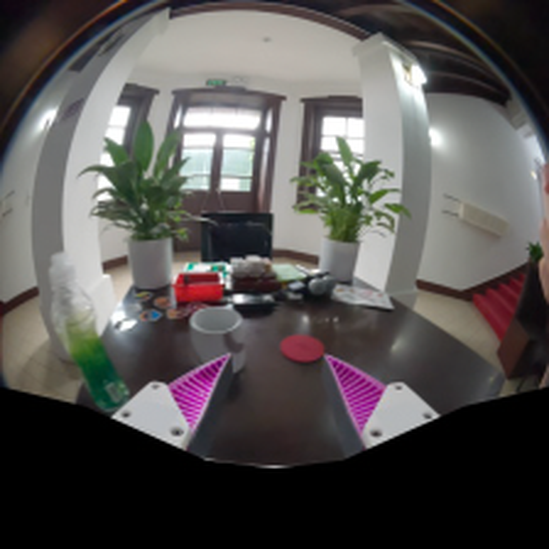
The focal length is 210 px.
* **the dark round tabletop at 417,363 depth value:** 0.354 metres.
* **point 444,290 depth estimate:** 2.585 metres.
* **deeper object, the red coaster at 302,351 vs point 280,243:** Point 280,243.
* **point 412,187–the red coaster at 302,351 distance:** 1.403 metres.
